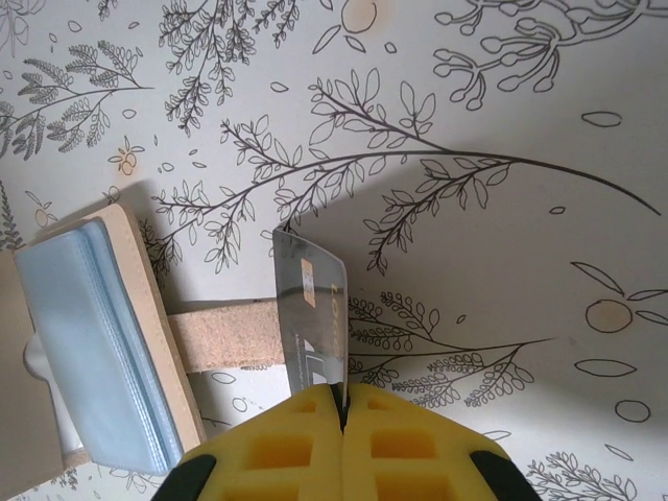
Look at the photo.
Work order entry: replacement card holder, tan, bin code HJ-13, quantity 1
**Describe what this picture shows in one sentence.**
A yellow gripper holds a dark grey bank card above a white surface printed with leafy branches, next to an open tan case with a light blue item in it.

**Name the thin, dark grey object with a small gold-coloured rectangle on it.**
A bank card

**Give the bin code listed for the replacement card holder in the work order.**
The bin code is HJ-13.

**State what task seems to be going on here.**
Moving a card with a gripper, perhaps into or out of a wallet

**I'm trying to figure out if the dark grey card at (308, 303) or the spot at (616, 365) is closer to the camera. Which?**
spot at (616, 365)

